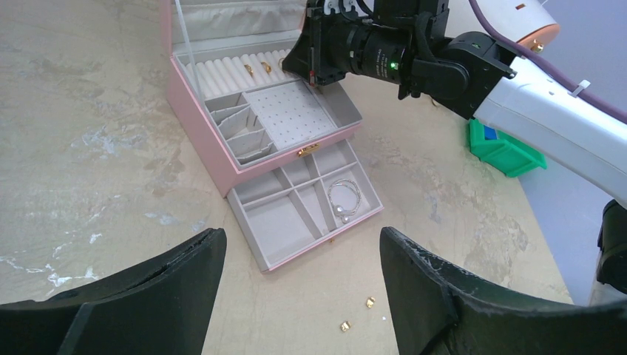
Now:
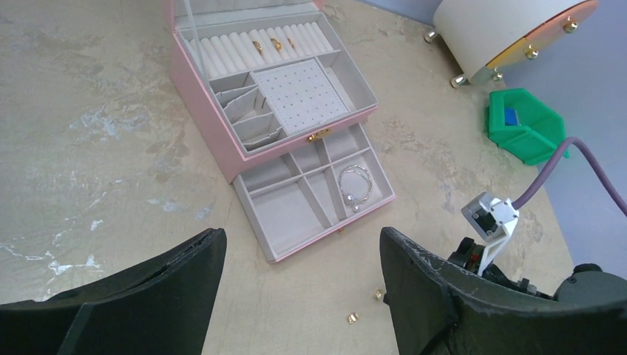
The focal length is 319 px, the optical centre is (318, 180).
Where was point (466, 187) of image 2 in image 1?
[451, 199]
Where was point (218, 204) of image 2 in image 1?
[213, 217]
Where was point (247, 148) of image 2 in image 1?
[240, 161]
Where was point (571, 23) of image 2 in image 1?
[537, 45]
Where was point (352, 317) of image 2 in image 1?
[345, 325]
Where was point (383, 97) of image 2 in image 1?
[368, 116]
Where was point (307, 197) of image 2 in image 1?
[298, 210]
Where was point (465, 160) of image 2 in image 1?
[449, 173]
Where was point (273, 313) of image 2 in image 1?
[267, 322]
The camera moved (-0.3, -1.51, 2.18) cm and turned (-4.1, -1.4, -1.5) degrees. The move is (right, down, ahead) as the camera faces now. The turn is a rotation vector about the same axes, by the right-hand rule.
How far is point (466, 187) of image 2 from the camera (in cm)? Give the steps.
In image 1: (451, 199)
Lens distortion: small
Corrected for the turn = (451, 199) rotated by (4.1, 1.4, 1.5) degrees = (460, 180)
Disparity in y = 180 − 187 = -7 px, too small to triangulate
Depth by eye ≈ 62.0 cm
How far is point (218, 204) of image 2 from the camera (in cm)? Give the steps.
In image 1: (213, 217)
Lens distortion: small
Corrected for the turn = (213, 217) rotated by (4.1, 1.4, 1.5) degrees = (221, 191)
Disparity in y = 191 − 204 = -13 px
Pixels from centre = 191 − 180 = 11 px
Depth = (focal length × move down − pixels from centre × move ahead) ÷ disparity = (319 × (-1.51) − 11 × 2.18) ÷ (-13) = (-481.69 − 23.98) ÷ (-13) = -505.67 ÷ (-13) = 38.9 cm
